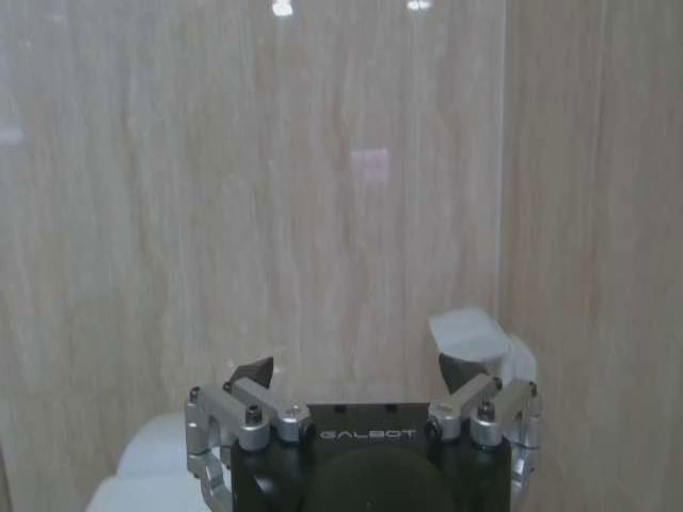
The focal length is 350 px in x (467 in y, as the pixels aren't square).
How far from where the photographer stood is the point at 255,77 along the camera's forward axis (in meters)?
0.635

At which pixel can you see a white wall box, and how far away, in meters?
(469, 334), 0.553 meters

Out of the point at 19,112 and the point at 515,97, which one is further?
the point at 19,112

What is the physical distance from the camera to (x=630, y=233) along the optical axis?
365 mm

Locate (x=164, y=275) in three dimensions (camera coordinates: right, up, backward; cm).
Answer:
(-35.4, -2.2, -68.2)

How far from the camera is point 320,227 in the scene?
2.177 feet

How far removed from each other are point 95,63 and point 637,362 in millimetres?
894

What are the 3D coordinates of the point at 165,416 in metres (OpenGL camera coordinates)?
(-0.341, -0.222, -0.658)

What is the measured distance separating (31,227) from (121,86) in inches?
11.04

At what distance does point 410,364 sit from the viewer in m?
0.697

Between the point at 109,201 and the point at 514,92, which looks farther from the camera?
the point at 109,201

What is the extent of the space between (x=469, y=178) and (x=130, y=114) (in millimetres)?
640

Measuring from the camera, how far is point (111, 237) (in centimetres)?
67.5

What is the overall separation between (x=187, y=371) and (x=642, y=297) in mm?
734

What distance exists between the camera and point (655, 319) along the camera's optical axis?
0.336m

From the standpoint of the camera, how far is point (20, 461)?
29.22 inches

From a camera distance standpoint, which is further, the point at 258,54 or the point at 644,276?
the point at 258,54

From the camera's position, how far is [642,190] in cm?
35.0
